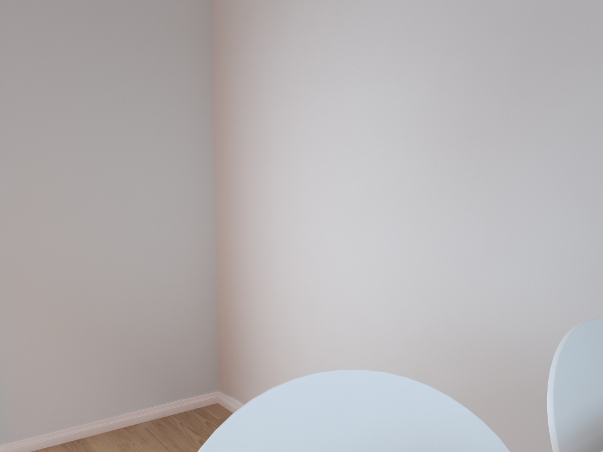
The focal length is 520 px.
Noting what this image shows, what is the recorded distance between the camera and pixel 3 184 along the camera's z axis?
2236mm

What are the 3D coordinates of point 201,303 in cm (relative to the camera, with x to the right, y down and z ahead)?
(-45, 45, 277)

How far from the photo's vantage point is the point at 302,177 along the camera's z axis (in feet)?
7.05

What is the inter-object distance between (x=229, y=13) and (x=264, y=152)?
78 centimetres

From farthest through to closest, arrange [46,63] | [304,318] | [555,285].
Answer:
[46,63] > [304,318] > [555,285]

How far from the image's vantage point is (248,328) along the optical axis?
2.56m

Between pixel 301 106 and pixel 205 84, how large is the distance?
839mm

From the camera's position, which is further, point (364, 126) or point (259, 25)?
point (259, 25)

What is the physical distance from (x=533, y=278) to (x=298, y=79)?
124 cm

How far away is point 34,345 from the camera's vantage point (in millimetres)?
2317

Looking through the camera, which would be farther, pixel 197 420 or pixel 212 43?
pixel 212 43

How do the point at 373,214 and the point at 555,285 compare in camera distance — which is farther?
the point at 373,214

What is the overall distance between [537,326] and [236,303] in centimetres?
160

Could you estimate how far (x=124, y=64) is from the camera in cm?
252

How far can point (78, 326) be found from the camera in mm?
2421

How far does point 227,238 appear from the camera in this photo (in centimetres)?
270

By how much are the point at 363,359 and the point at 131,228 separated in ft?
4.32

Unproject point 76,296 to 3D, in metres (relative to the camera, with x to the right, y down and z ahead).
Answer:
(-0.97, 0.35, 2.41)

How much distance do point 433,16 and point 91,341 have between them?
2.01 meters

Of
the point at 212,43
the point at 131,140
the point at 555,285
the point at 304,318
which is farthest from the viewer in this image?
the point at 212,43

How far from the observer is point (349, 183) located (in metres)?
1.92

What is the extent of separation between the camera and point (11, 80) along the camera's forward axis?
88.5 inches

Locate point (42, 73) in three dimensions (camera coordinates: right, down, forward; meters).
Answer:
(-1.08, -0.65, 2.31)
